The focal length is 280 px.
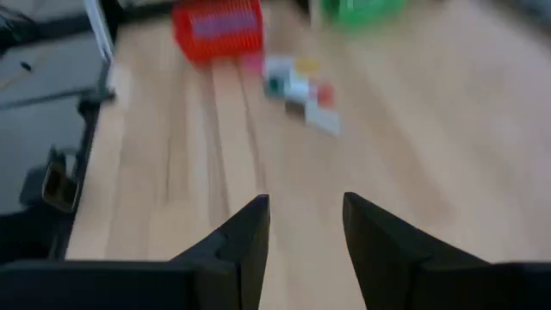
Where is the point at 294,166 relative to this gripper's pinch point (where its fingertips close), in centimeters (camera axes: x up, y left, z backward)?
(0.6, -1.1, -22.8)

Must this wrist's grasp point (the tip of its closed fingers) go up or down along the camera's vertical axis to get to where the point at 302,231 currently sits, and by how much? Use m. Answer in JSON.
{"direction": "down", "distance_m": 0.059}

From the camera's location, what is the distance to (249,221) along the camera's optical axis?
0.078m

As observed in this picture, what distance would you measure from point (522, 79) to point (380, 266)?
1.516 feet

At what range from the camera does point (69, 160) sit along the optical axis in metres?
0.359

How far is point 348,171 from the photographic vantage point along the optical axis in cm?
32.6

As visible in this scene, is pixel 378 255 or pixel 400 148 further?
pixel 400 148

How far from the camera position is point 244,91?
1.402ft

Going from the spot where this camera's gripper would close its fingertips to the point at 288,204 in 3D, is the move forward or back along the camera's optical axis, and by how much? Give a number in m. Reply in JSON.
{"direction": "forward", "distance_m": 0.200}

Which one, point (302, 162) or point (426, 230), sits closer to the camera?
point (426, 230)

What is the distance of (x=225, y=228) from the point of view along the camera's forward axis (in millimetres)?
74

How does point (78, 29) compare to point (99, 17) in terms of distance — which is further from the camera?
point (78, 29)

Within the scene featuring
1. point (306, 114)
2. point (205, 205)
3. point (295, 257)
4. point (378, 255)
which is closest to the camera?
point (378, 255)

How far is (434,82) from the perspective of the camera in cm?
39.9

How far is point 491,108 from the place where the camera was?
36.0 centimetres

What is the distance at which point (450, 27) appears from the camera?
47.1 cm

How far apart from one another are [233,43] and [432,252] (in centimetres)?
46.6

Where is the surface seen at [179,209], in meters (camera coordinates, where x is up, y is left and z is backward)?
(-0.061, 0.112, -0.319)

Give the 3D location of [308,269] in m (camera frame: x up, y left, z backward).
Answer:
(-0.108, -0.031, -0.267)

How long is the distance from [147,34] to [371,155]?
1.638 ft

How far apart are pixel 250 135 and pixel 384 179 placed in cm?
17.7

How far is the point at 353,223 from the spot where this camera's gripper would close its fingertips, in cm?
2.3

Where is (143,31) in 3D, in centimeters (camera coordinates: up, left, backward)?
(25.7, 27.5, -56.8)

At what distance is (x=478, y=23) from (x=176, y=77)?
20.56 inches

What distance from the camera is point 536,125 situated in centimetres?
33.7

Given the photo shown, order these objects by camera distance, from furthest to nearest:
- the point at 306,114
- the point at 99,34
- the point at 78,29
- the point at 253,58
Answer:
1. the point at 78,29
2. the point at 99,34
3. the point at 253,58
4. the point at 306,114
